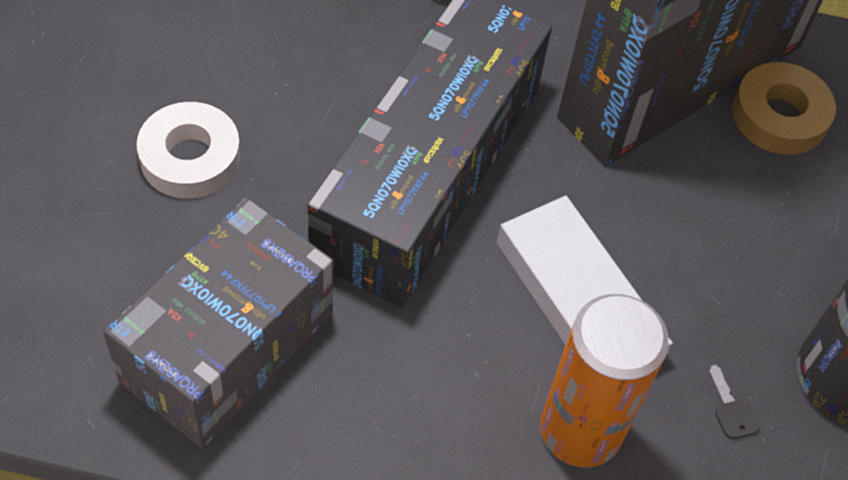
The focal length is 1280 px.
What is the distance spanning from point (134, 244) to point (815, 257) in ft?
1.545

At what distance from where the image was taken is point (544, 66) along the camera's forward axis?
970 mm

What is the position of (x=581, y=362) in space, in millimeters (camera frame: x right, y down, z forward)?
(86, 67, 697)

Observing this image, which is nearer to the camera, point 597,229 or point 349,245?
point 349,245

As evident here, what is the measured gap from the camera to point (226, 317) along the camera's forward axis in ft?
2.492

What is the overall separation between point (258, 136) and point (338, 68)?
8.6 centimetres

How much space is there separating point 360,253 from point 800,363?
29.6cm

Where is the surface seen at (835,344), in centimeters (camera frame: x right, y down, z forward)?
(25.1, 6.4, 77.9)

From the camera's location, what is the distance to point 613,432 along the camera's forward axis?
752 millimetres

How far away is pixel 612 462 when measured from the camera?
0.802 meters

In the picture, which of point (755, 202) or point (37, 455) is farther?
point (755, 202)

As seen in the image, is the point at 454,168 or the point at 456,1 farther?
the point at 456,1

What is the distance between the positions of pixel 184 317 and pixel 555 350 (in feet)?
0.804

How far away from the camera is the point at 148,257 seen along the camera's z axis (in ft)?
2.816

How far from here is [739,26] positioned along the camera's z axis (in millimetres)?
886

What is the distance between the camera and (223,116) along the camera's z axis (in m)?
0.901

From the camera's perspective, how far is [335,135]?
922 mm
